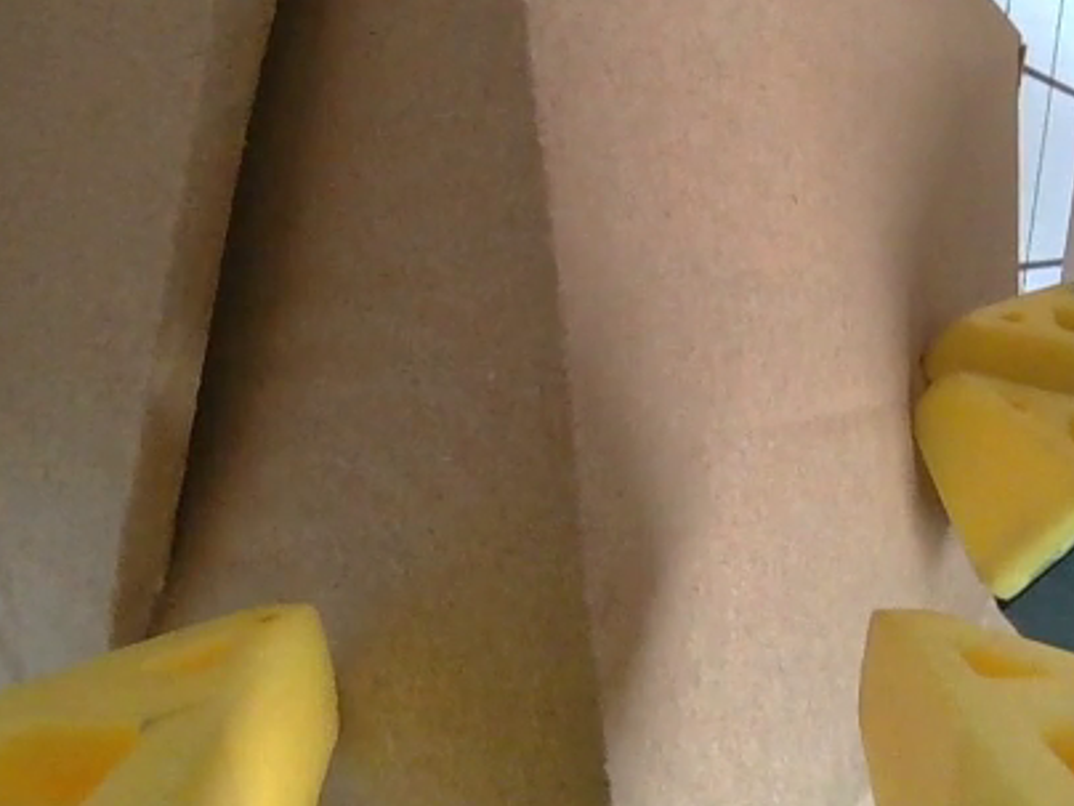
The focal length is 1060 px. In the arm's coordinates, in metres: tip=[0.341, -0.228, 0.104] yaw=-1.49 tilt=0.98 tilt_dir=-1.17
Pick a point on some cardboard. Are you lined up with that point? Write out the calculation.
Cardboard: pixel (118, 70)
Where the gripper would land if lowered straight down: (592, 657)
Error right in the image ≈ -0.008 m
Error up in the image ≈ 0.051 m
Image right, in the arm's axes = (cos(yaw), sin(yaw)) = (cos(-1.49), sin(-1.49)) = (0.081, -0.997)
Image up, in the arm's axes = (-sin(yaw), cos(yaw)) = (0.997, 0.081)
Move = error right · image right + error up · image up = -0.008 · (0.081, -0.997) + 0.051 · (0.997, 0.081) = (0.050, 0.012) m
Target = tip + move = (0.341, -0.228) + (0.050, 0.012) = (0.391, -0.216) m
Length of the move = √(0.050² + 0.012²) = 0.051 m
Lined up (within 0.02 m)? 0.051 ≥ 0.02, so no
